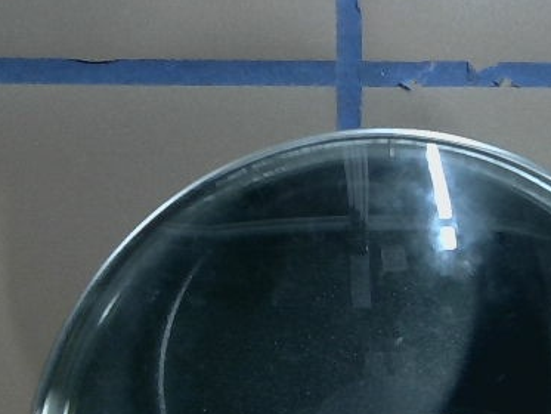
Looking at the point at (228, 179) and the point at (71, 238), the one further back is the point at (71, 238).
The point at (77, 404) lies at roughly 8.8 inches from the camera.
The point at (83, 114) appears at a camera distance of 10.5 inches.
